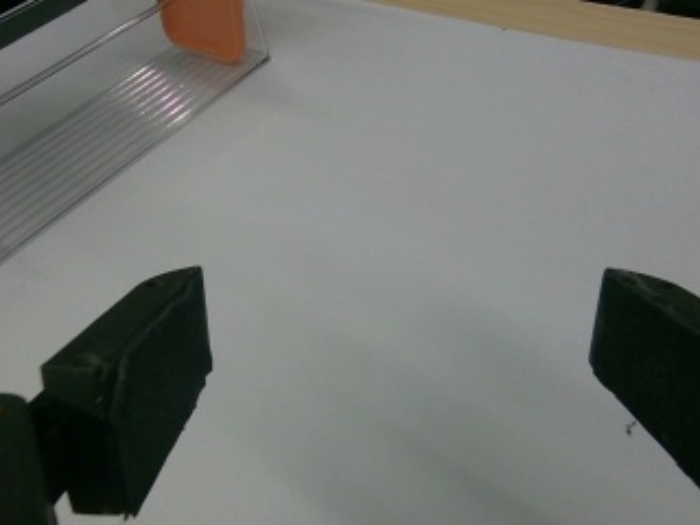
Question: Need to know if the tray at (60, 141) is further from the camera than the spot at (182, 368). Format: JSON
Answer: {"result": true}

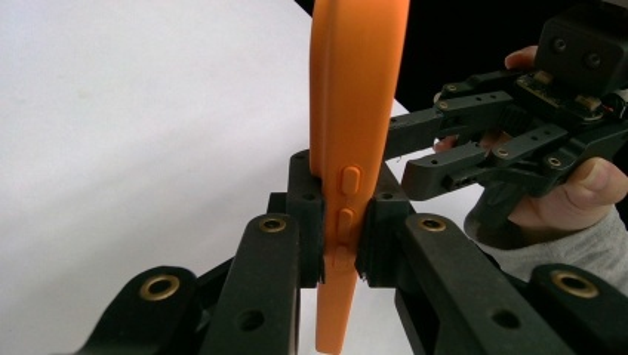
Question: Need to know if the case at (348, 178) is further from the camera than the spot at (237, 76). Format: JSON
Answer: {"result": false}

